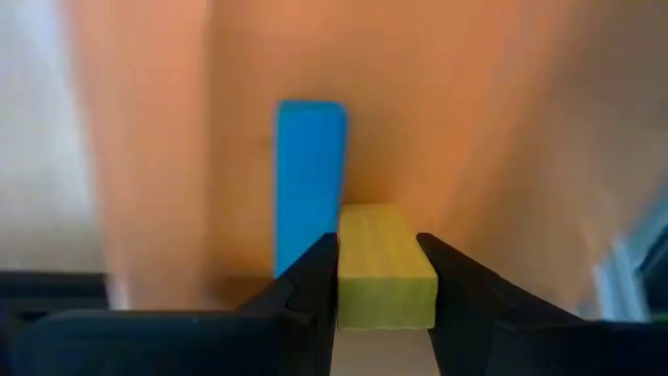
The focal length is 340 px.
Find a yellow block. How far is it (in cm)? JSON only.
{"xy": [388, 280], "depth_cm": 7.6}
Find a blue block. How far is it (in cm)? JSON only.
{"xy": [311, 125], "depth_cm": 10.0}
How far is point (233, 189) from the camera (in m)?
0.13
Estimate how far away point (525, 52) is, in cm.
12.1
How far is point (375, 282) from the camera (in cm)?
7.6
